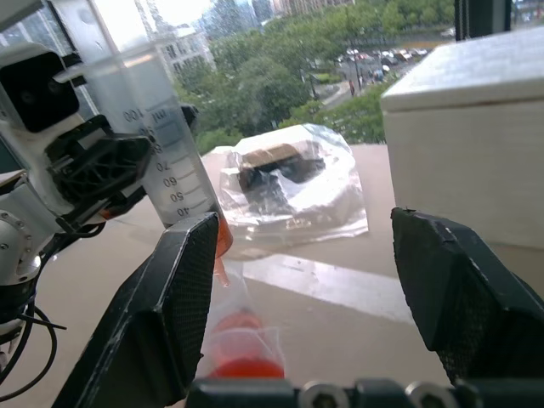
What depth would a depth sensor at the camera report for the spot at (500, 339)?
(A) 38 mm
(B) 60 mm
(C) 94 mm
B
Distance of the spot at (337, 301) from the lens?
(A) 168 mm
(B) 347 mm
B
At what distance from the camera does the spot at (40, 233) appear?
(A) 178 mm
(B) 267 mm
B
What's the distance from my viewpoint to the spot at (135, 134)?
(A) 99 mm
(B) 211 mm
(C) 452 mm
B
